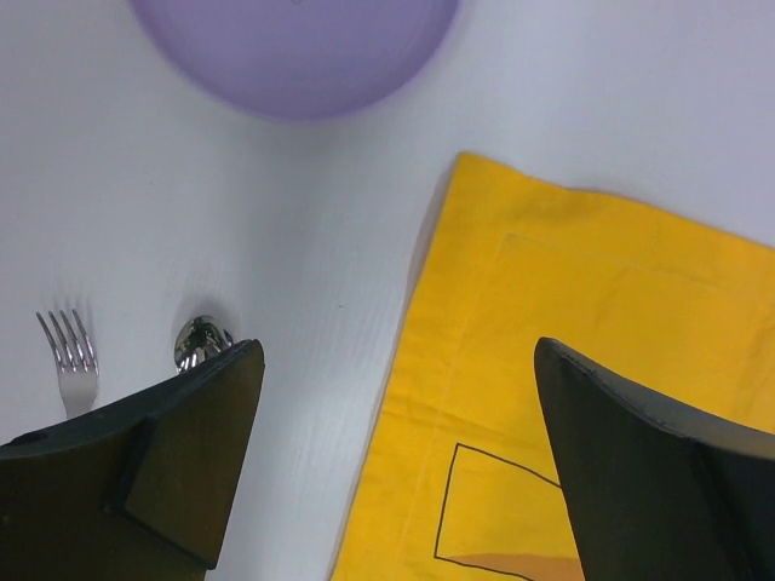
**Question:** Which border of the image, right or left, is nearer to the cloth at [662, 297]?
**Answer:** right

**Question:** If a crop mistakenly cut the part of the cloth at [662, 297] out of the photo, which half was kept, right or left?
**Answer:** left

